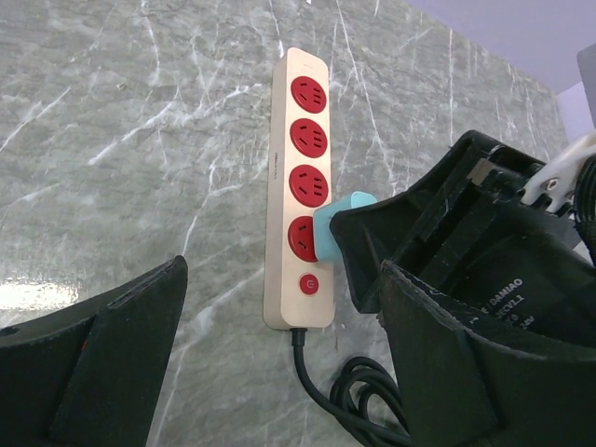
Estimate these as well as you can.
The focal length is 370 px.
Q: Determine whether the plug lies to the right or left of the gripper in image coordinates.
A: right
Q: In the wrist camera's frame, what's the left/right, up/down and forward/back translation from the beige power strip @ (298, 130) to the plug @ (324, 238)? Give it in inches. Use signs: + is right and up and forward.
A: (0.7, -3.5, -1.9)
